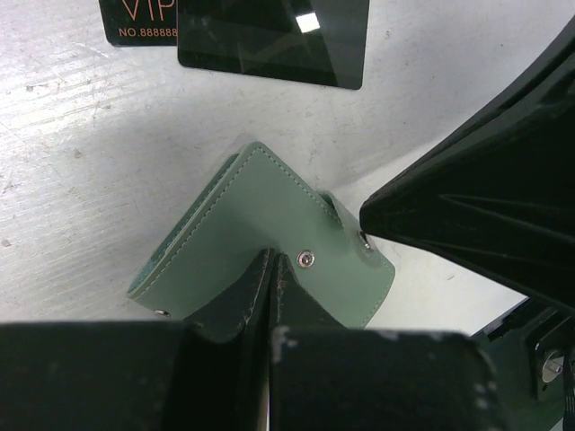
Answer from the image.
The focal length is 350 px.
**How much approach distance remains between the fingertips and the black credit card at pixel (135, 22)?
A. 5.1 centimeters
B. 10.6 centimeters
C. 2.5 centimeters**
A

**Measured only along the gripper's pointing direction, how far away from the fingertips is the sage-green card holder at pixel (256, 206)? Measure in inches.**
0.6 inches

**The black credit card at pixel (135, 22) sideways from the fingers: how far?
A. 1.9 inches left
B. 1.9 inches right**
A

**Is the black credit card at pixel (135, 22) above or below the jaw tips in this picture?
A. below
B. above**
B

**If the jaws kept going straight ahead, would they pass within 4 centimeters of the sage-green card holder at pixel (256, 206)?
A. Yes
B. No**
A

